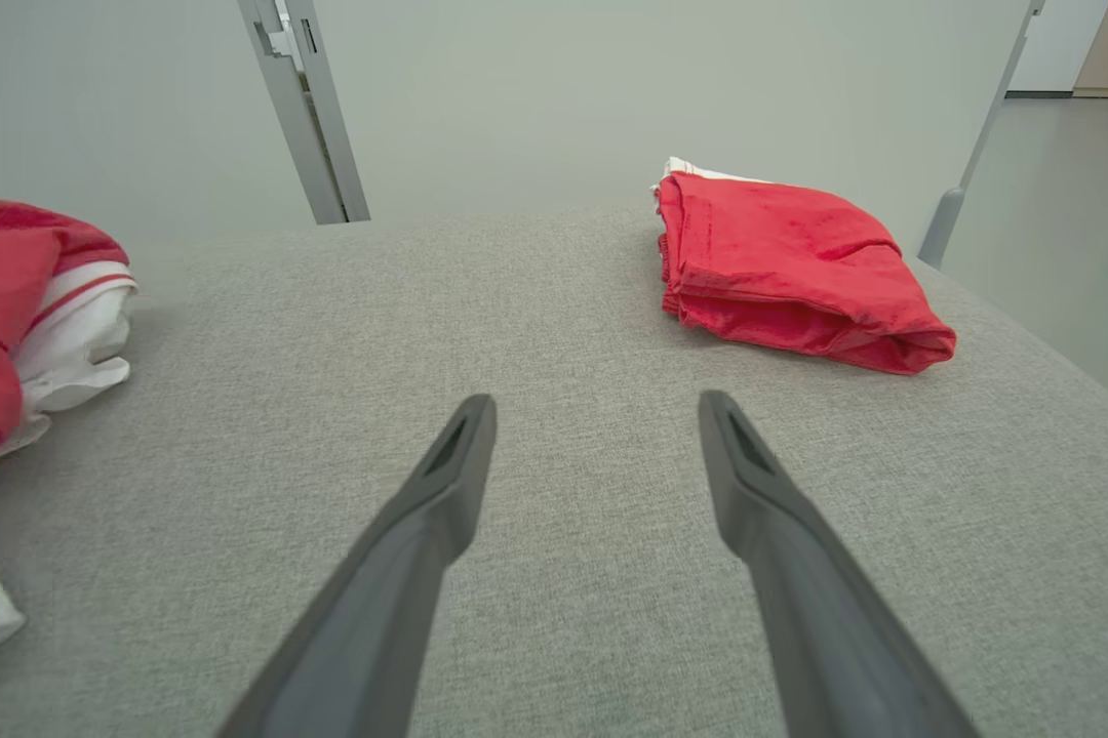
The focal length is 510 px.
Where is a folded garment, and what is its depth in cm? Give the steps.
Location: (794, 267)
Edge pixels: (659, 239), (927, 300)
Size in the image = √((927 - 659)² + (300 - 239)²) = 275 px
Actual size ≈ 13.9 cm
Distance from the camera = focal length × actual size / size in the image = 510 × 13.9 / 275 = 25.8 cm
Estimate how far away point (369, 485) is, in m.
0.206
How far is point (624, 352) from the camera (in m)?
0.268
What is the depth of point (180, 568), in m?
0.179
